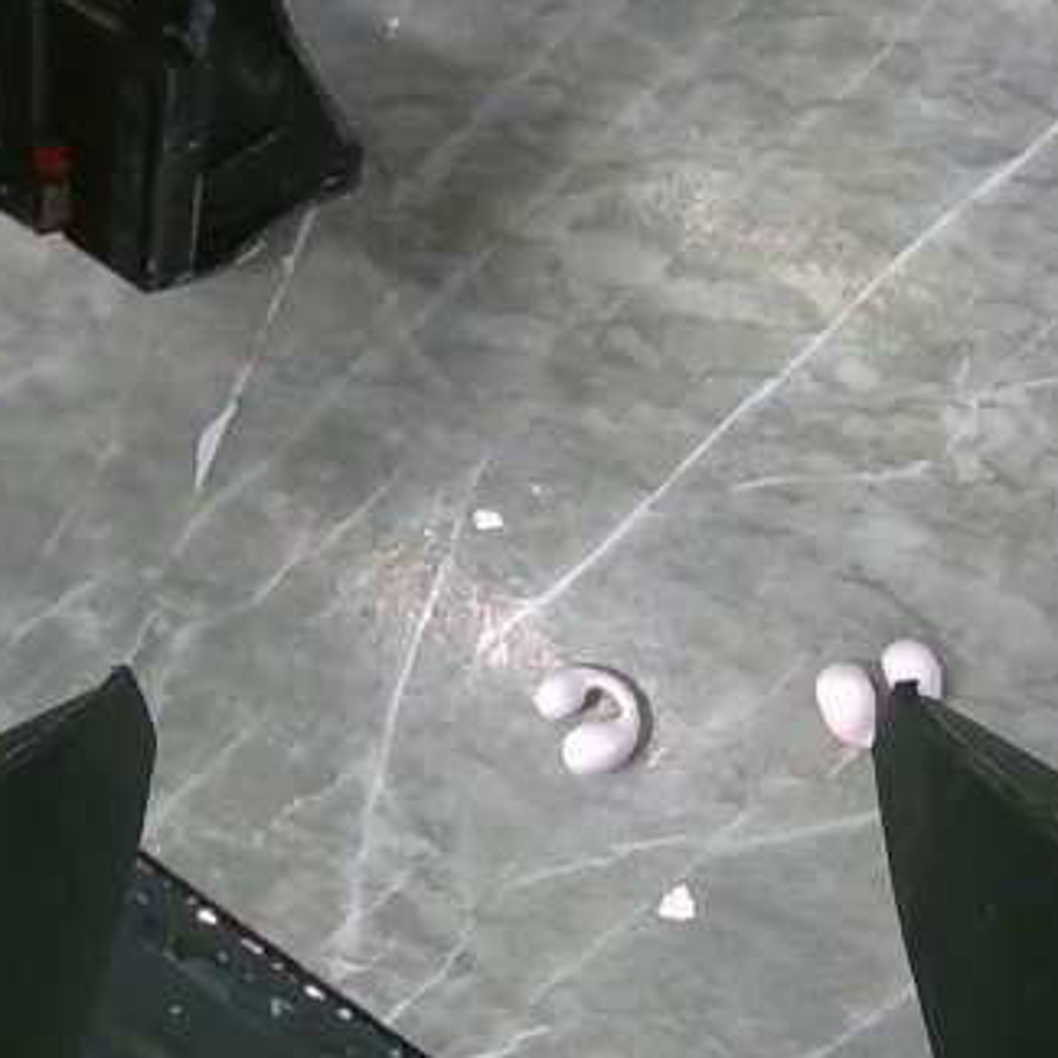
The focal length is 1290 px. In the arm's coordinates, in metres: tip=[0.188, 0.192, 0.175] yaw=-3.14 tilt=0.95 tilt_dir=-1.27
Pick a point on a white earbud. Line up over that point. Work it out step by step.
White earbud: pixel (599, 746)
Going straight down, the gripper lands at: (802, 645)
Error right in the picture ≈ -0.047 m
Error up in the picture ≈ -0.025 m
Picture right, in the arm's axes = (cos(yaw), sin(yaw)) = (cos(-3.14), sin(-3.14)) = (-1.000, -0.002)
Picture up, in the arm's axes = (-sin(yaw), cos(yaw)) = (0.002, -1.000)
Move = error right · picture right + error up · picture up = -0.047 · (-1.000, -0.002) + (-0.025) · (0.002, -1.000) = (0.047, 0.025) m
New position = tip + move = (0.188, 0.192) + (0.047, 0.025) = (0.235, 0.217) m
Length of the move = √(0.047² + 0.025²) = 0.053 m
Lined up to begin with (within 0.02 m)? 0.053 ≥ 0.02, so no
